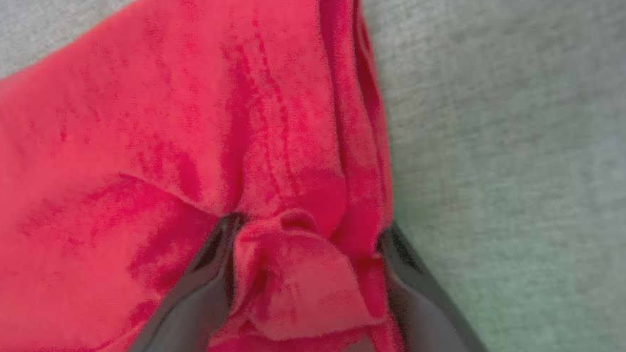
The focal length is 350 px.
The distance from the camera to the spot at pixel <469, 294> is 0.09 m.
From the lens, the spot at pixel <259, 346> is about 0.09 m away.
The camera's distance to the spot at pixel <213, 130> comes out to 0.09 m.
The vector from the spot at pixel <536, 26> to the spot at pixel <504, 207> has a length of 0.04 m.
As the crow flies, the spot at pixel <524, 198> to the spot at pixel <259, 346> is 0.08 m.
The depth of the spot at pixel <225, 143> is 0.09 m.
